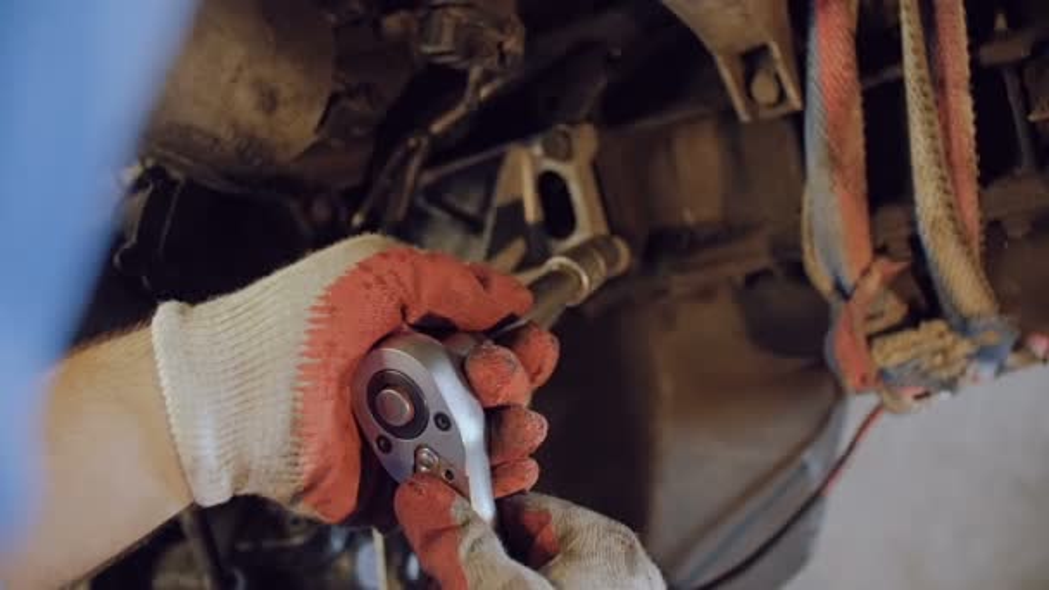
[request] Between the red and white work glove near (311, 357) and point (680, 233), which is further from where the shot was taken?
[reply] Point (680, 233)
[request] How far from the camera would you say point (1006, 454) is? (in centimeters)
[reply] 87 centimeters
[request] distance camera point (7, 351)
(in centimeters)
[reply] 68 centimeters
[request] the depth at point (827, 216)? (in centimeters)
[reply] 76 centimeters
